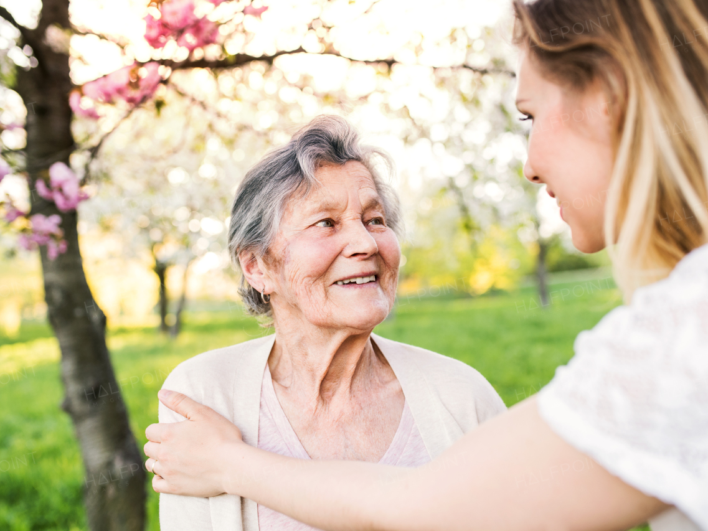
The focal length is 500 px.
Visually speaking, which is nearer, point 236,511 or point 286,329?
point 236,511

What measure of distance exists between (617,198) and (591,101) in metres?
0.24

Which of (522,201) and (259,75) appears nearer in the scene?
(259,75)

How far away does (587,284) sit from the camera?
890 inches

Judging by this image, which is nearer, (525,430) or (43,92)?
(525,430)

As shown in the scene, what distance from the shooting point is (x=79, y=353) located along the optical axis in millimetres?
3207

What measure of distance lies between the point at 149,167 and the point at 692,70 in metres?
6.13

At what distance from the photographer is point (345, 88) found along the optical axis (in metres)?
3.88

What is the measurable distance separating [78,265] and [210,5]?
1.80m

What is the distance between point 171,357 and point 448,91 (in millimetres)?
10342

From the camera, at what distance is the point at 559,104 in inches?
45.5

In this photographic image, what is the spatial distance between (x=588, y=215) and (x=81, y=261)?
3.15 metres

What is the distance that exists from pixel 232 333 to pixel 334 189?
1469 cm

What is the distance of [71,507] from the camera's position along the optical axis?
16.0 ft

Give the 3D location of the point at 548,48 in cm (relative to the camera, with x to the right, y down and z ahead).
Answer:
(45, -50, 114)

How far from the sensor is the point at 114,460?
320 cm

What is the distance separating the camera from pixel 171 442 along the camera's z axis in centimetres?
173

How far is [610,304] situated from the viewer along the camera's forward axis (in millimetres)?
13971

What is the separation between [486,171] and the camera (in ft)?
15.4

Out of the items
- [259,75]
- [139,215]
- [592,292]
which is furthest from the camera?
[592,292]

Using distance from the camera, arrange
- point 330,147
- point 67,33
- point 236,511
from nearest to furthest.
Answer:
point 236,511
point 330,147
point 67,33

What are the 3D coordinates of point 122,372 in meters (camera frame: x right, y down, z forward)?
(-4.84, 2.24, 10.60)

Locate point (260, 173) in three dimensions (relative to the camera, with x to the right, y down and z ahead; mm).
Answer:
(-428, -423, 2307)
